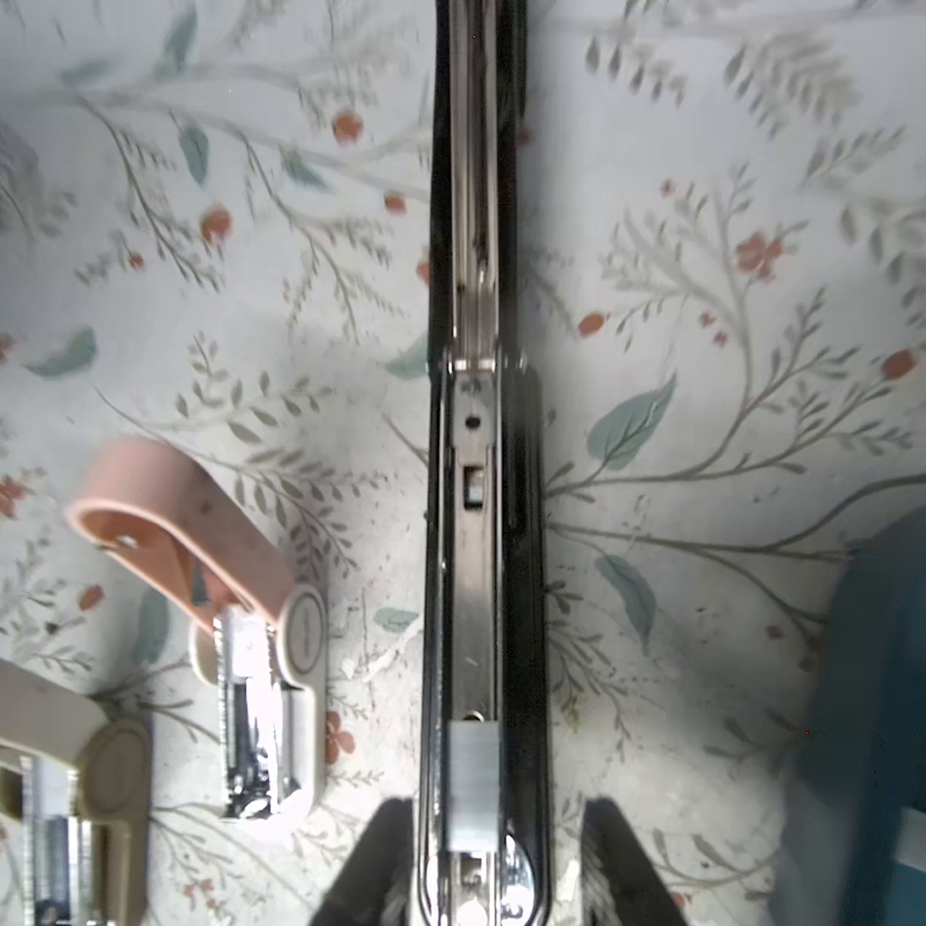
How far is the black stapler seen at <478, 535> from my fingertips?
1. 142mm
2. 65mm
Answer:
2. 65mm
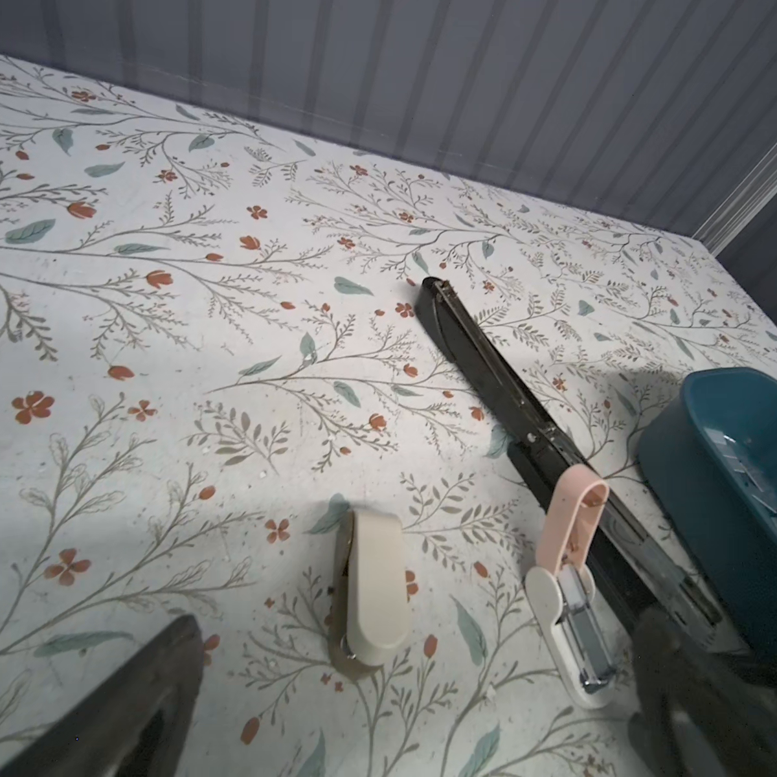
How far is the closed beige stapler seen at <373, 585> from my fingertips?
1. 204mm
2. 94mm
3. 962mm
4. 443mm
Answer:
2. 94mm
